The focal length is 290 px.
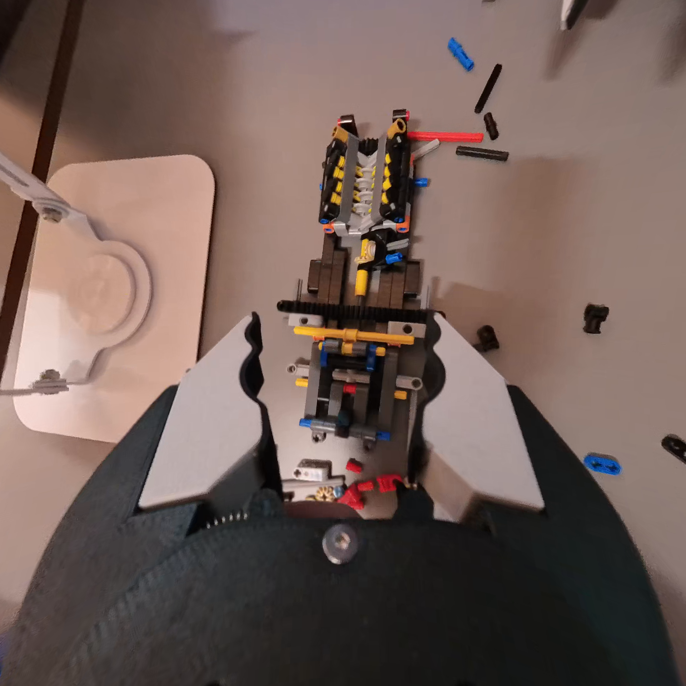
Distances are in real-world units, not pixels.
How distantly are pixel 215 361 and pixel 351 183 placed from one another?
0.14 meters

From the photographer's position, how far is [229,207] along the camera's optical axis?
0.719 feet

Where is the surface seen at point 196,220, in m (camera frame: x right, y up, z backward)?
(-0.112, 0.094, -0.220)

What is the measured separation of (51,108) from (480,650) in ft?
1.46

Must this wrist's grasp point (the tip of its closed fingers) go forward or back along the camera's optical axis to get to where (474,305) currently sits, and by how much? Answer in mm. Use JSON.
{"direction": "forward", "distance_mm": 28}

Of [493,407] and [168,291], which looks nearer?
[493,407]

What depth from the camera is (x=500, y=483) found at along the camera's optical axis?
0.203 feet

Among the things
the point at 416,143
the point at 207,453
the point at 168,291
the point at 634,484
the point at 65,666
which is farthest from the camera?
the point at 168,291

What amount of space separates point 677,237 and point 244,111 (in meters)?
0.30

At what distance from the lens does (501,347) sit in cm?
17.5

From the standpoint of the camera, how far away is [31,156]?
264mm

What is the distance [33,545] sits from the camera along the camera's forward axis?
230mm

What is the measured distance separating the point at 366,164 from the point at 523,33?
5.31 inches

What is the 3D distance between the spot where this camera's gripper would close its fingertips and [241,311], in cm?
9.5

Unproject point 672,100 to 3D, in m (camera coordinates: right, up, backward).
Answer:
(0.190, 0.140, -0.166)

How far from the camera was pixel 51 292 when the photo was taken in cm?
24.0

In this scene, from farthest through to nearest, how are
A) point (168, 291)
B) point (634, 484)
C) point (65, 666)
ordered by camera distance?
point (168, 291), point (634, 484), point (65, 666)

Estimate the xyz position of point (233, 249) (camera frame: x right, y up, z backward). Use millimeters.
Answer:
(-82, 70, -216)

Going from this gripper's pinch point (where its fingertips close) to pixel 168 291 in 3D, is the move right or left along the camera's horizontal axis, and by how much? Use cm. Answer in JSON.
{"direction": "left", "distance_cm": 13.4}

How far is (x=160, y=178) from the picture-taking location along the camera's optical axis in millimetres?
230

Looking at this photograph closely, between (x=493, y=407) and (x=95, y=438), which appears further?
(x=95, y=438)

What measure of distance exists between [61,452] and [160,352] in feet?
0.40

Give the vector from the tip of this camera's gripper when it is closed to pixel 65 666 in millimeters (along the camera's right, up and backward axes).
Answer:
(-37, -58, 114)

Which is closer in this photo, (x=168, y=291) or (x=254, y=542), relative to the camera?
(x=254, y=542)

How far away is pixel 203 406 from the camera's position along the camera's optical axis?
0.08 meters

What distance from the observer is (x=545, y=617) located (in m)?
0.04

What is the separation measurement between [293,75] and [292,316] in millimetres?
188
